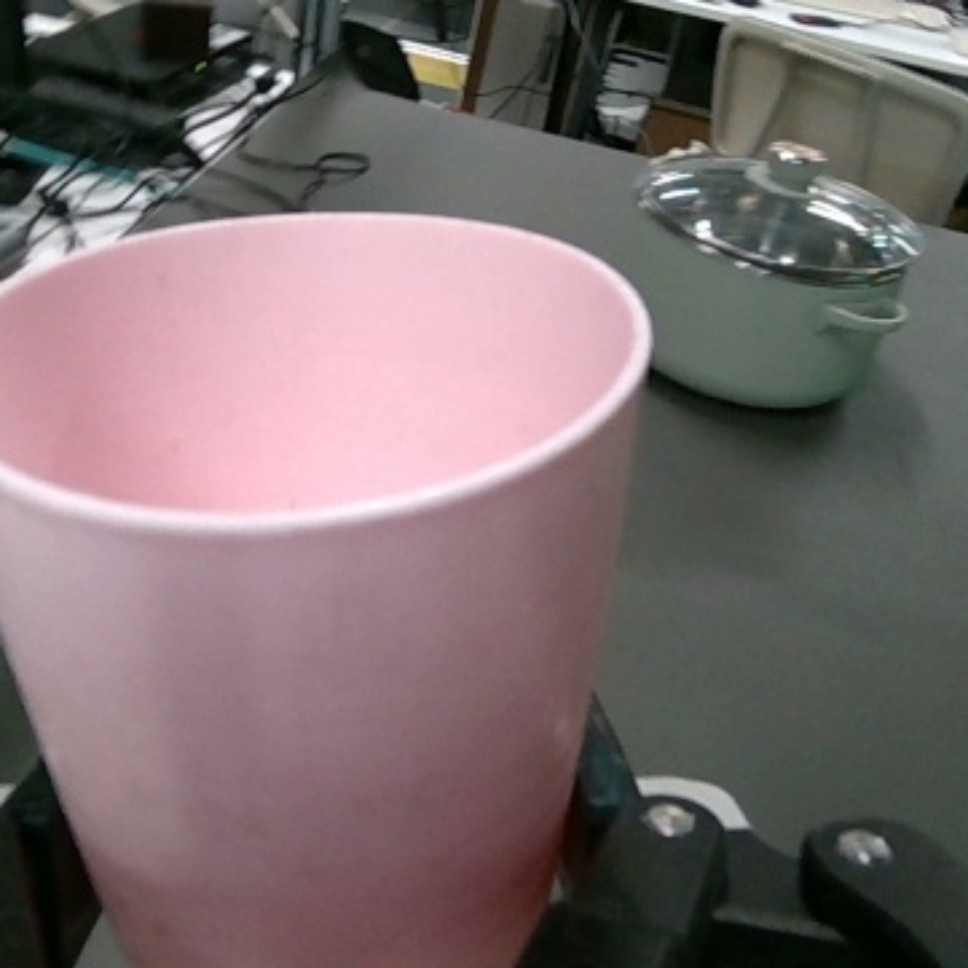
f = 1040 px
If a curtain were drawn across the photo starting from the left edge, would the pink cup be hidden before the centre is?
yes
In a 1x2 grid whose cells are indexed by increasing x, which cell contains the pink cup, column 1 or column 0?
column 0
